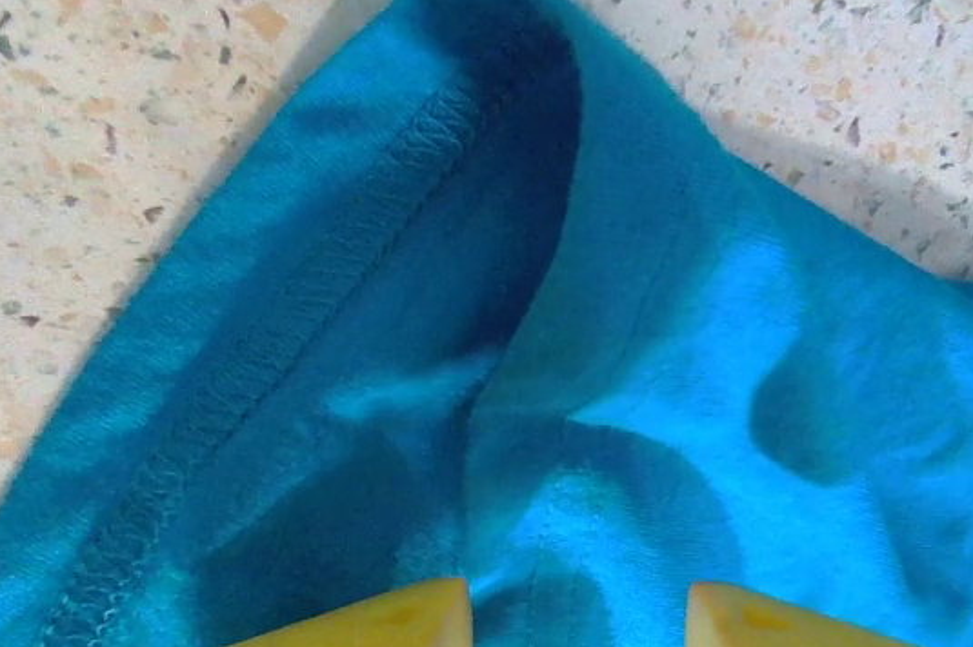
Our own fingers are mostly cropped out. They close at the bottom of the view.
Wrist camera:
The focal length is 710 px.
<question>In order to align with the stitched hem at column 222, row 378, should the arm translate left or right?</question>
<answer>left</answer>
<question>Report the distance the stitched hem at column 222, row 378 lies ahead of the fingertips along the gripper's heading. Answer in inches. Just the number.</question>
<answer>0.3</answer>
